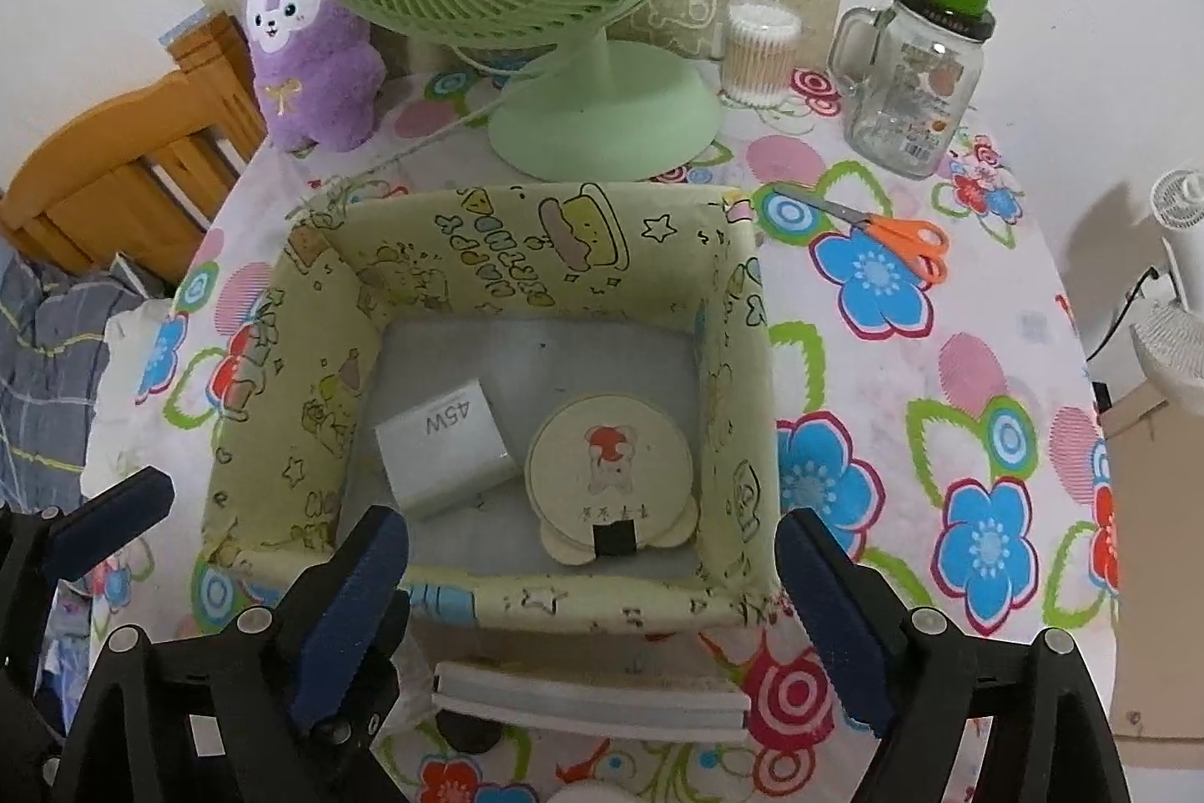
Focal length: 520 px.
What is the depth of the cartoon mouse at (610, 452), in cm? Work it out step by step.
Actual size: about 2.7 cm
Endpoints: (610, 426), (611, 486)
Apparent size = sqrt((611 - 610)^2 + (486 - 426)^2) = 60 px
Distance = focal length * actual size / apparent size = 520 * 2.7 / 60 = 23.4 cm
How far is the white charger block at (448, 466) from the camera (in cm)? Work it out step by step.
Actual size: about 4.7 cm
Endpoints: (421, 405), (464, 500)
Apparent size = sqrt((464 - 421)^2 + (500 - 405)^2) = 104 px
Distance = focal length * actual size / apparent size = 520 * 4.7 / 104 = 23.5 cm
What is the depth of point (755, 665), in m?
0.195
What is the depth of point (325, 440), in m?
0.216
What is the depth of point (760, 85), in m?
0.330
